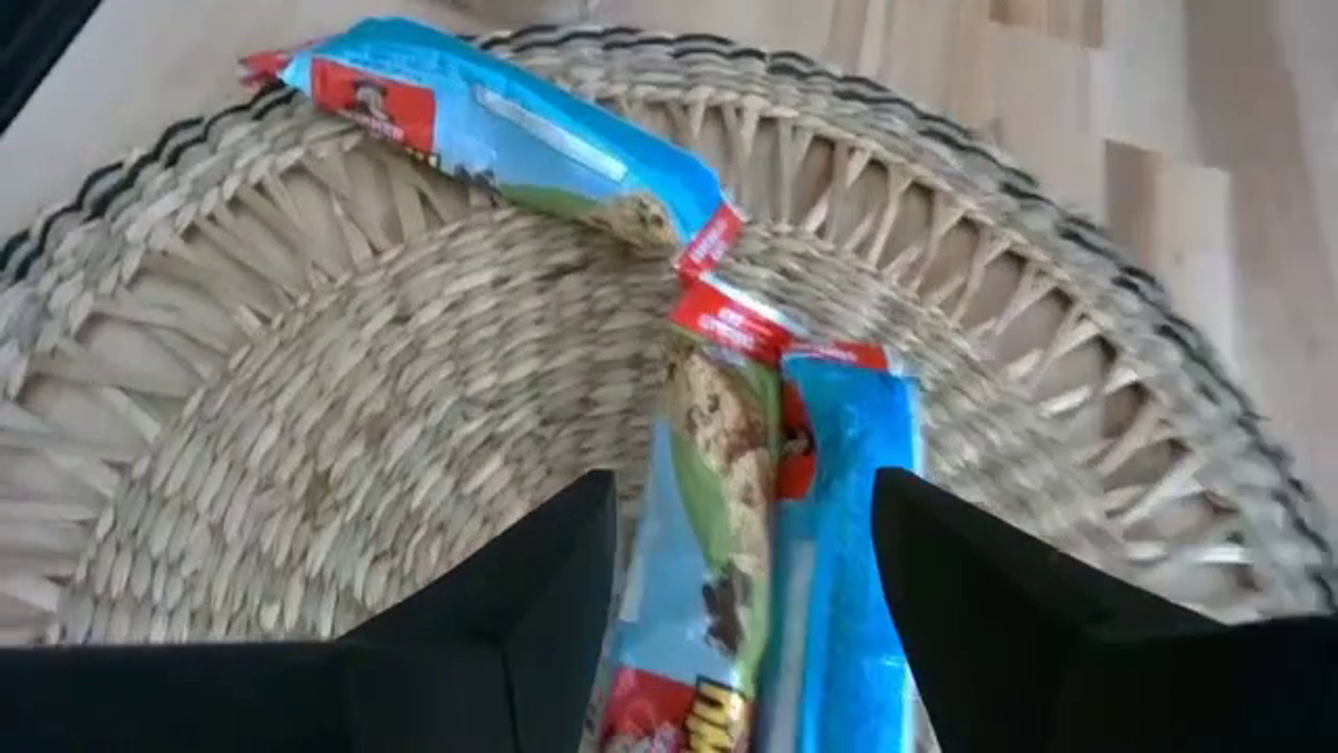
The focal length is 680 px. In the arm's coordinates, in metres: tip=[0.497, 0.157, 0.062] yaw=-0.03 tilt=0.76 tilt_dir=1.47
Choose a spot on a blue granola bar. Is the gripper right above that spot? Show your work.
Blue granola bar: at (734, 546)
Spot straight below the gripper: (713, 535)
Gap right in the image ≈ 0.004 m
Gap up in the image ≈ -0.002 m
Image right, in the arm's axes = (cos(yaw), sin(yaw)) = (cos(-0.03), sin(-0.03)) = (1.000, -0.030)
Image up, in the arm's axes = (-sin(yaw), cos(yaw)) = (0.030, 1.000)
Move = gap right × image right + gap up × image up = 0.004 × (1.000, -0.030) + (-0.002) × (0.030, 1.000) = (0.004, -0.002) m
Goal = tip + move = (0.497, 0.157) + (0.004, -0.002) = (0.501, 0.155) m
Length of the move = √(0.004² + (-0.002)²) = 0.004 m
Lined up (within 0.02 m)? 0.004 < 0.02, so yes
